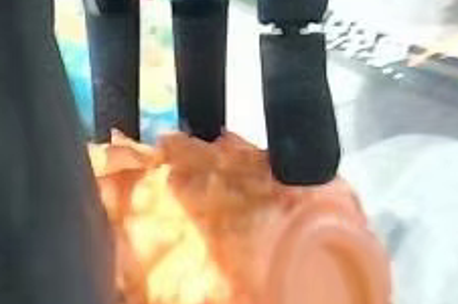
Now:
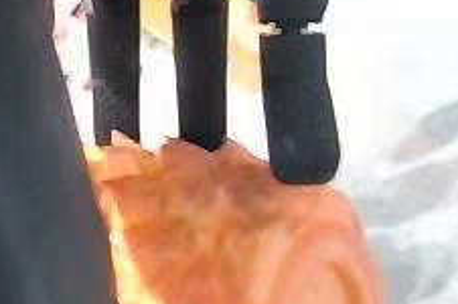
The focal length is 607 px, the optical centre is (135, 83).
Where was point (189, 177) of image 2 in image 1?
moved
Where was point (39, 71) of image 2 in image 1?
on the gripper
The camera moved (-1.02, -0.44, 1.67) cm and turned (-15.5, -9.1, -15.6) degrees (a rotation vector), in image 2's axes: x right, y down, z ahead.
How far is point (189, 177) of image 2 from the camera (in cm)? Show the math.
Match in image 1: it moved, so can't triangulate
Depth by eye ≈ 13.7 cm
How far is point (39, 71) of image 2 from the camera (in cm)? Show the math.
Match in image 1: it moves with the camera, so can't triangulate
Depth by eye ≈ 5.7 cm
